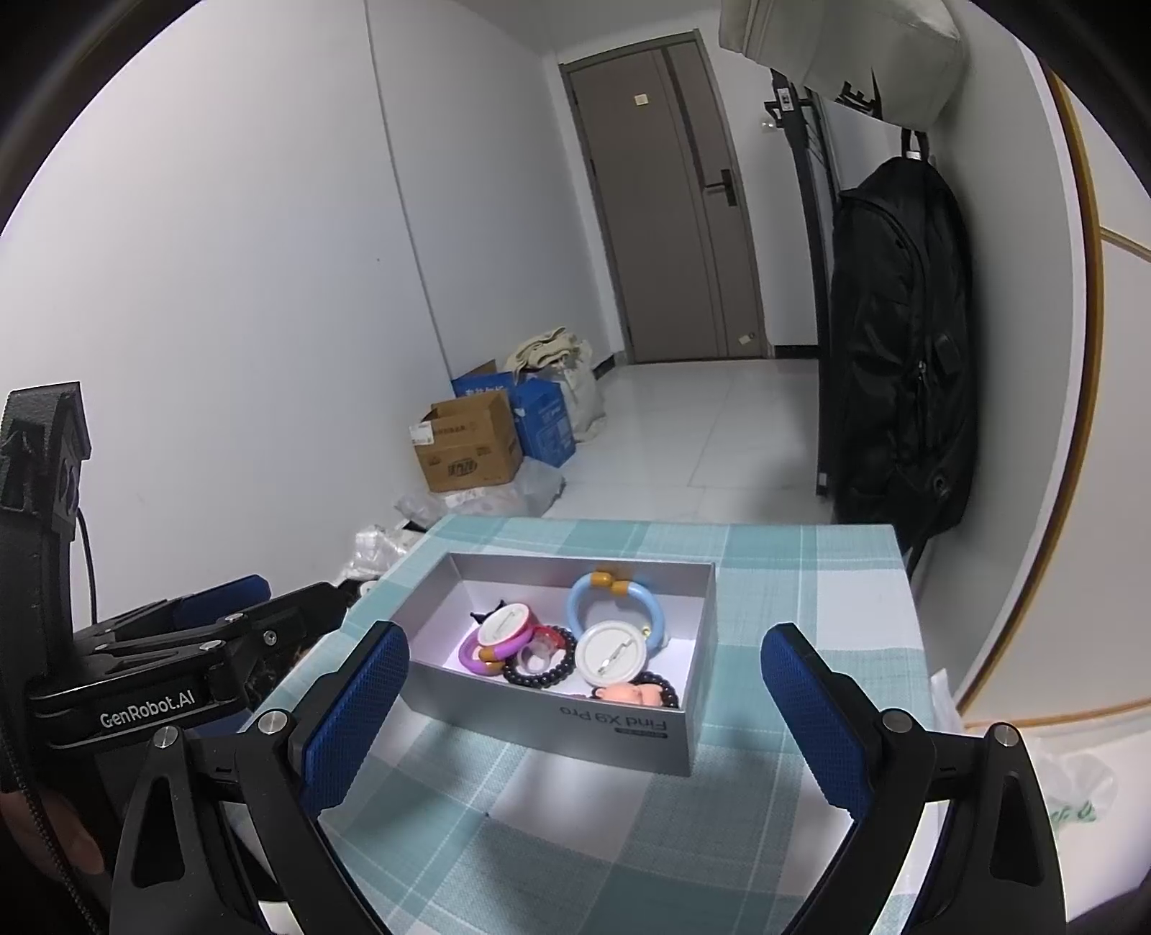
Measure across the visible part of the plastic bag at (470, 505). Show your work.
Physical span ≈ 45.3 cm
Edges: (416, 522), (563, 477)
Span in the image = √((563 - 416)² + (522 - 477)²) = 154 px
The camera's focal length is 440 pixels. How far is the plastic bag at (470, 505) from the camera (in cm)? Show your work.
Distance from the camera = focal length × physical span / span in the image = 440 × 45.3 / 154 = 129.4 cm
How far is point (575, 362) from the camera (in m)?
1.566
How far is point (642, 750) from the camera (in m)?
0.178
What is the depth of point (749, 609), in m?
0.274
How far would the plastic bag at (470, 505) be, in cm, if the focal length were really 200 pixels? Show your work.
Distance from the camera = focal length × physical span / span in the image = 200 × 45.3 / 154 = 58.8 cm
